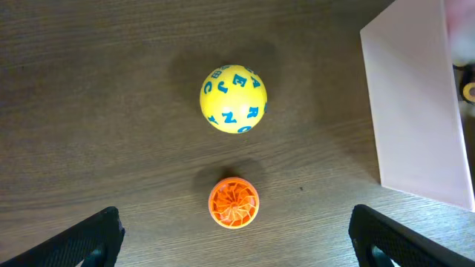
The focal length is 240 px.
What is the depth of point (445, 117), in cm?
18.6
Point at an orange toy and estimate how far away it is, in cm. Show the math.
Pixel: (233, 201)
Edges: (215, 221), (251, 185)
Apparent size = √((251 − 215)² + (221 − 185)²) = 51 px
Physical size ≈ 5.0 cm
Depth = focal length × physical size / apparent size = 240 × 5.0 / 51 = 23.5 cm
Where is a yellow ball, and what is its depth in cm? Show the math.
Pixel: (233, 95)
Edges: (233, 65), (233, 133)
Apparent size = 133 − 65 = 68 px
Physical size ≈ 6.2 cm
Depth = focal length × physical size / apparent size = 240 × 6.2 / 68 = 21.9 cm
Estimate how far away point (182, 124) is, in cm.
27.1
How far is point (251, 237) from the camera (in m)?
0.269
